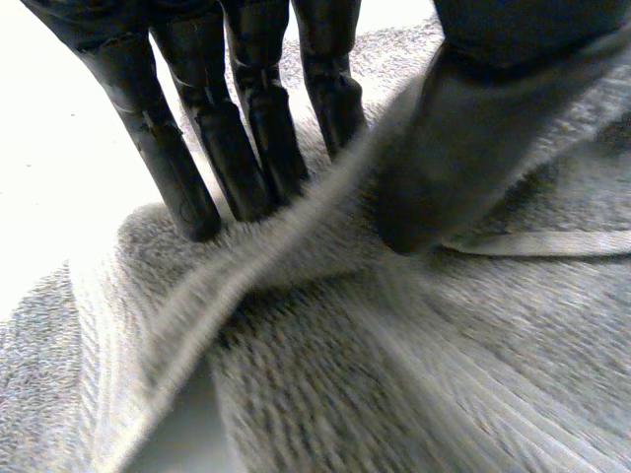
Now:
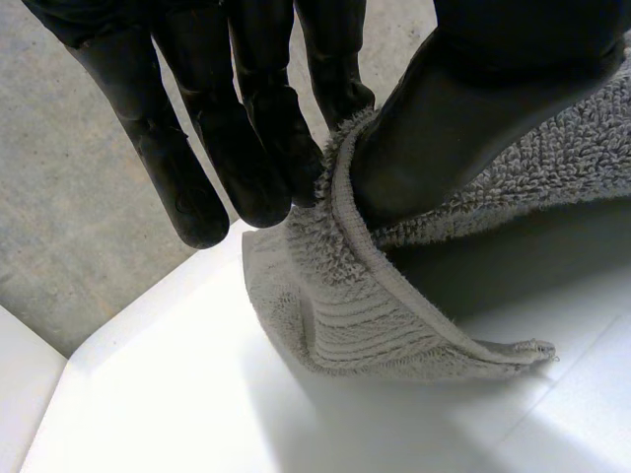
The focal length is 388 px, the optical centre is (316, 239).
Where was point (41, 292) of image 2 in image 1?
out of view
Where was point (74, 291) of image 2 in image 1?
out of view
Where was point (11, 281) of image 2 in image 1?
out of view
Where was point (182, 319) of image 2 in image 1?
out of view
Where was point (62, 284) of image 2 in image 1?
out of view
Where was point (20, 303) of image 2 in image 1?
out of view
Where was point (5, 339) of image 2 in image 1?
out of view
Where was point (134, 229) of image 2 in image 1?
out of view
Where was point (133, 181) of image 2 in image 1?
out of view
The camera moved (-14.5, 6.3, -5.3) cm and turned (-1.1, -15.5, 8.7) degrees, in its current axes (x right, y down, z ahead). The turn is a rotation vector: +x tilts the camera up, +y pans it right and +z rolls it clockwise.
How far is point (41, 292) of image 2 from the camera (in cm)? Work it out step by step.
Same point in image 1: out of view, so can't triangulate
Depth by eye ≈ 54.7 cm
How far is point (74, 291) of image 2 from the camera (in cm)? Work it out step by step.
Same point in image 1: out of view, so can't triangulate
Depth by eye ≈ 56.2 cm
